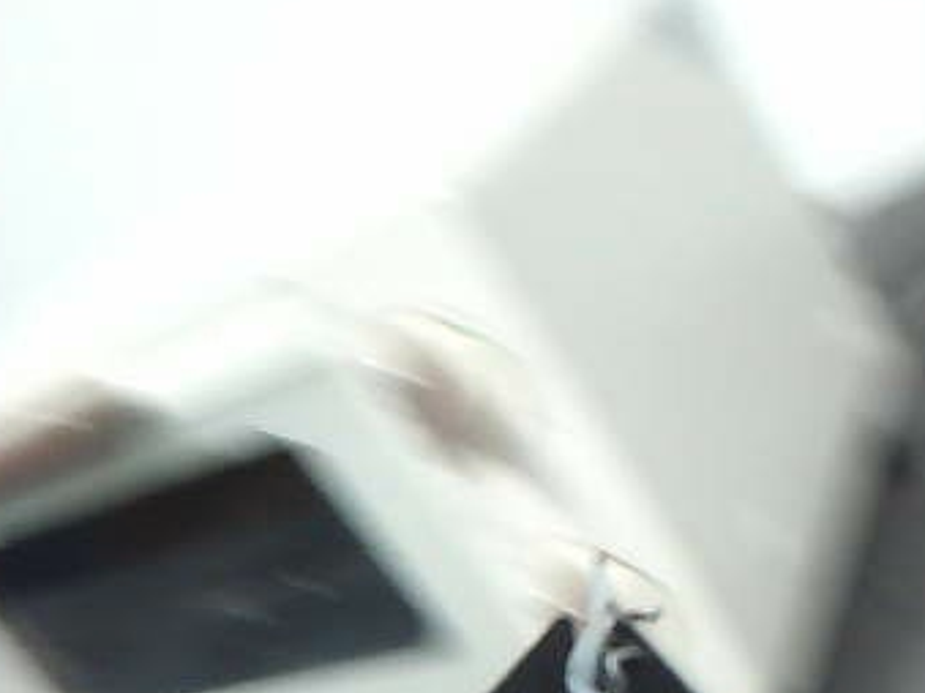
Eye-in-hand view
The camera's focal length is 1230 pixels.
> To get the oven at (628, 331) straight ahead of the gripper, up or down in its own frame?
Down.
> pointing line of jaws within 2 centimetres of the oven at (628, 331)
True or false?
False.
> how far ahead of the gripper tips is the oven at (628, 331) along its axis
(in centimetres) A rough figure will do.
About 21 centimetres.
